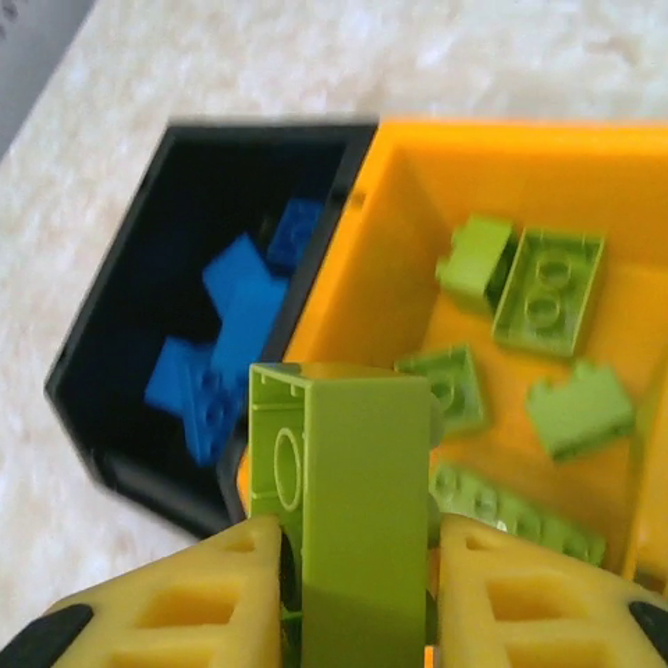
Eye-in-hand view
Say the move that gets the fingers lined up with the tall lime green lego at (358, 503). Reply in plain English.
Centering the claw on the tall lime green lego at (358, 503) means moving it 0.000 m to the right and 0.018 m up.
Estimate the camera's range to the tall lime green lego at (358, 503). Reply in plain English.
Along the camera's viewing axis, the tall lime green lego at (358, 503) is 0.077 m out.
